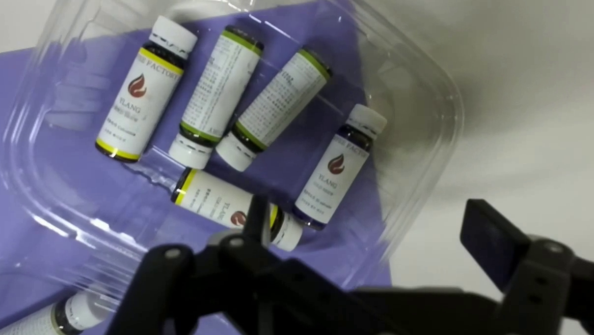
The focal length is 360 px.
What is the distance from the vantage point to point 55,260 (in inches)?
8.79

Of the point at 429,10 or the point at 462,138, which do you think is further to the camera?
the point at 462,138

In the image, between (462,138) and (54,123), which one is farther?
(462,138)

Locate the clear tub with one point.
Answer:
(426, 179)

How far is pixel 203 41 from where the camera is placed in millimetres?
208

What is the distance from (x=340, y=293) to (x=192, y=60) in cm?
16.9

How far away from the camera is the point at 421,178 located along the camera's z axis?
9.75 inches

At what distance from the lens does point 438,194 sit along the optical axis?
25.2 centimetres

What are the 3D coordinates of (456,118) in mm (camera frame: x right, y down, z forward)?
(107, -33, 242)

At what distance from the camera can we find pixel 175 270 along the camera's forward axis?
0.325 feet

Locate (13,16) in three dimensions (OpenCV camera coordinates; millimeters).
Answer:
(-150, -80, 193)

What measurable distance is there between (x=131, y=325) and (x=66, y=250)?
0.18m

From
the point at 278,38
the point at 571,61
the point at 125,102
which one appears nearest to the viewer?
the point at 125,102

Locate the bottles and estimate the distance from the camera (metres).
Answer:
(334, 169), 0.213 metres

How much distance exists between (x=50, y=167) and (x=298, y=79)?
152 millimetres

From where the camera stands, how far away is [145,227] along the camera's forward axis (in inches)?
8.93

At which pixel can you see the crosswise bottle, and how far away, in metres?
(215, 201), 0.205 metres

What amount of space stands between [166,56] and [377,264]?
0.19 meters

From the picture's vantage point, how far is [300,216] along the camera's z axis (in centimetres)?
21.9

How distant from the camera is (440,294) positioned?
0.311ft
